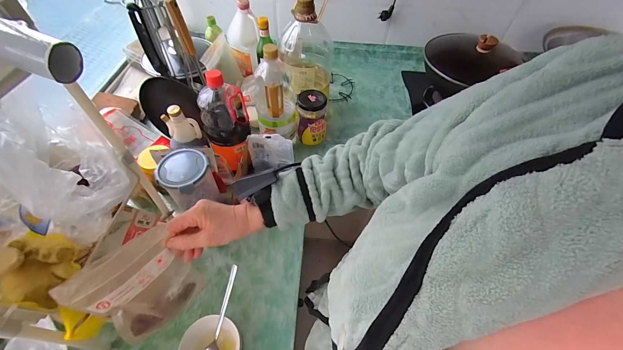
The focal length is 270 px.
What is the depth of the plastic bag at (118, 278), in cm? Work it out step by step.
Edges: (56, 303), (166, 226)
True span ~ 19.8 cm
Span in pixels = sqrt((166 - 56)**2 + (303 - 226)**2) = 134 px
Distance = focal length * true span / span in pixels = 270 * 19.8 / 134 = 39.9 cm
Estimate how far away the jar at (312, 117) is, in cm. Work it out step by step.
Edges: (312, 89), (312, 145)
True span ~ 16.7 cm
Span in pixels = 145 - 89 = 56 px
Distance = focal length * true span / span in pixels = 270 * 16.7 / 56 = 80.5 cm
